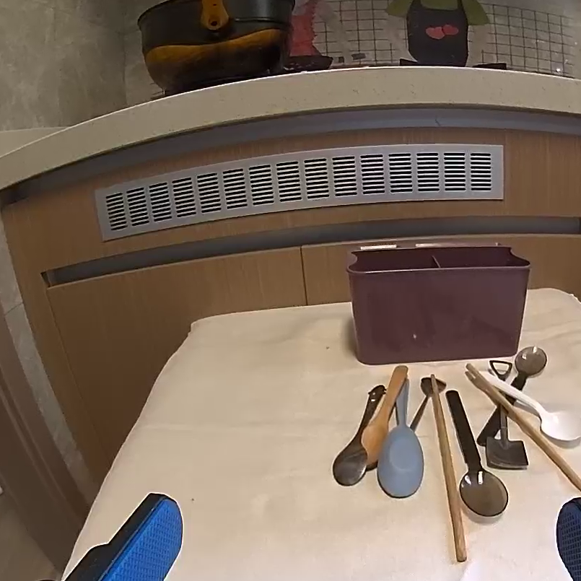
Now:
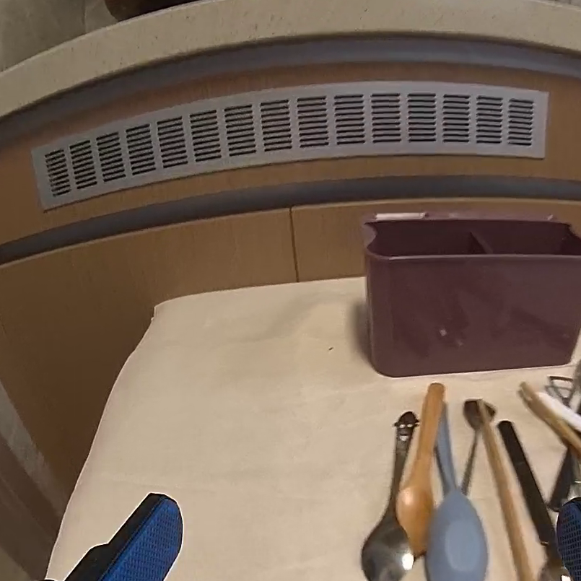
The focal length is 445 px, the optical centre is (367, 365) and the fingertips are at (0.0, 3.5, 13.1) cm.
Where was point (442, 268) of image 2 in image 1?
[402, 279]
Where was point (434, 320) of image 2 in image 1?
[409, 327]
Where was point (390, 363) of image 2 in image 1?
[369, 355]
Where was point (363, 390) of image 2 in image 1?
[349, 373]
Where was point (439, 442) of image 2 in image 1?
[398, 401]
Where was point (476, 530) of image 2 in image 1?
[414, 447]
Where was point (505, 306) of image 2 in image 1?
[466, 318]
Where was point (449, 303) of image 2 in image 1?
[422, 317]
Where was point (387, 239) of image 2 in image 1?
[365, 262]
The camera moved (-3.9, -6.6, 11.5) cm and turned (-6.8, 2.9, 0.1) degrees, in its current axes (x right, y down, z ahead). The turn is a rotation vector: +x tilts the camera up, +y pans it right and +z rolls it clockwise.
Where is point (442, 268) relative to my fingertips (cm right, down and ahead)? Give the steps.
In image 1: (402, 279)
Lens distortion: small
With the camera's turn undone = (402, 279) rotated by (6.8, -2.9, -0.1) degrees = (380, 223)
Disparity in x = 380 − 442 = -62 px
Pixels from centre = 380 − 367 = 13 px
Depth = (focal length × move right − pixels from centre × move ahead) ÷ disparity = (445 × (-3.9) − 13 × 11.5) ÷ (-62) = (-1735.5 − 149.5) ÷ (-62) = -1885 ÷ (-62) = 30.4 cm
Right of the camera ≈ 5.3 cm
Down from the camera ≈ -6.9 cm
Offset = (right, down, depth) − fingertips = (5.3, -6.9, 30.4) − (0.0, 3.5, 13.1) = (5.3, -10.4, 17.3) cm
Between the fingers? no
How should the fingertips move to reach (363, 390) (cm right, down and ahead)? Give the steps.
In image 1: (349, 373)
Lens distortion: small
With the camera's turn undone = (349, 373) rotated by (6.8, -2.9, -0.1) degrees = (326, 320)
Disparity in y = 320 − 390 = -70 px
Pixels from centre = 320 − 365 = -45 px
Depth = (focal length × move down − pixels from centre × move ahead) ÷ disparity = (445 × (-6.6) − (-45) × 11.5) ÷ (-70) = (-2937 − (-517.5)) ÷ (-70) = -2419.5 ÷ (-70) = 34.6 cm
Right of the camera = (x − centre x) × depth ÷ focal length = (363 − 367) × 34.6 ÷ 445 = -0.3 cm
Down from the camera = (y − centre y) × depth ÷ focal length = (390 − 365) × 34.6 ÷ 445 = 1.9 cm
Offset = (right, down, depth) − fingertips = (-0.3, 1.9, 34.6) − (0.0, 3.5, 13.1) = (-0.3, -1.6, 21.5) cm
Between the fingers? no
